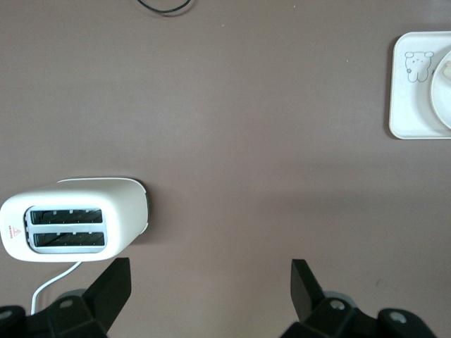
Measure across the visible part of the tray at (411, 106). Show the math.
True size ≈ 22.2 cm
Opposite edges: (419, 32), (419, 139)
Size in pixels = 139 − 32 = 107 px
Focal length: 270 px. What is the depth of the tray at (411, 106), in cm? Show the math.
Distance = focal length × true size / size in pixels = 270 × 22.2 / 107 = 56.0 cm
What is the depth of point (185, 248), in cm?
64.4
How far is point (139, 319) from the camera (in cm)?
66.9
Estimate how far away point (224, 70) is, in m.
0.592
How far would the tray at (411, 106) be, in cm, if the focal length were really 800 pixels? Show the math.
Distance = focal length × true size / size in pixels = 800 × 22.2 / 107 = 166.0 cm
